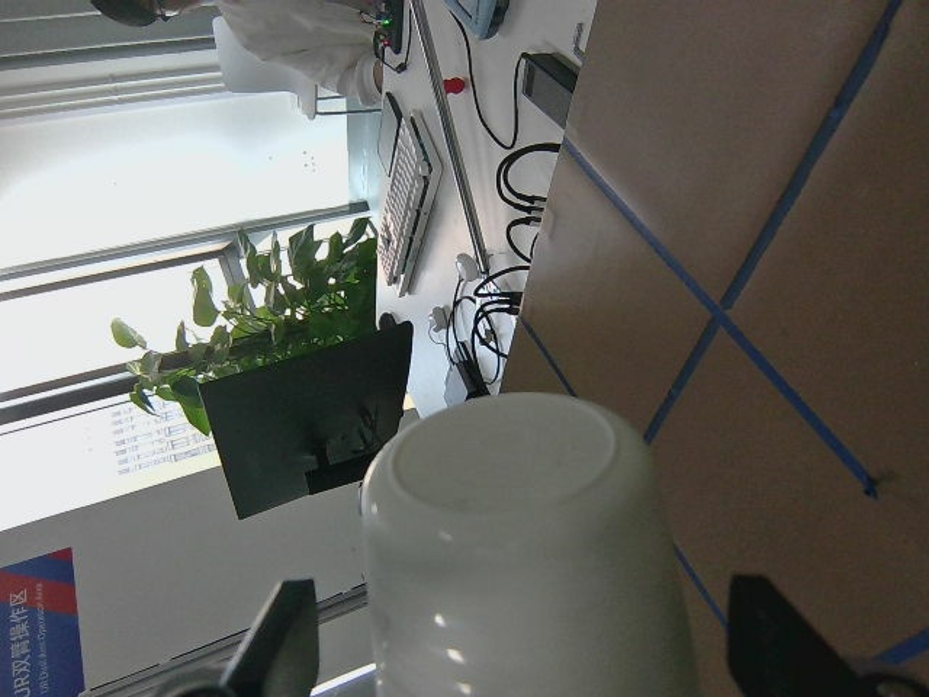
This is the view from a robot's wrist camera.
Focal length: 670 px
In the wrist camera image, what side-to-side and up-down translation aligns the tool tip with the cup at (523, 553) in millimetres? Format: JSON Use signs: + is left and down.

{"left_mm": 0, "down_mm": -16}

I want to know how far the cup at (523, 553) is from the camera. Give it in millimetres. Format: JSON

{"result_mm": 143}

